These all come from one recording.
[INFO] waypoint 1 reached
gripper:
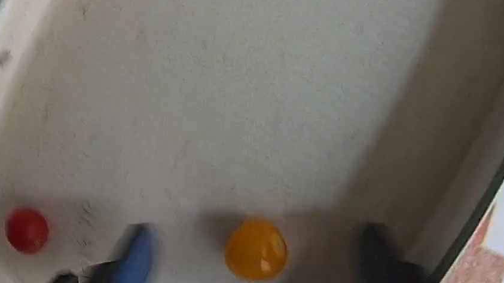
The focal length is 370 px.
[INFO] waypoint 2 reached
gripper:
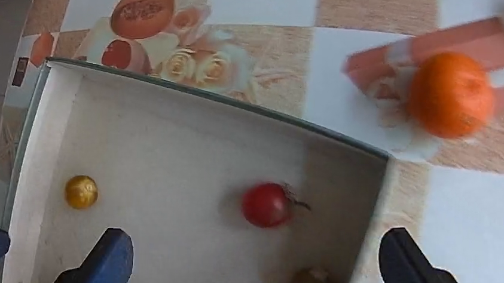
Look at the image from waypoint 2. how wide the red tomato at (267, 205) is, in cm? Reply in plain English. roughly 2.4 cm
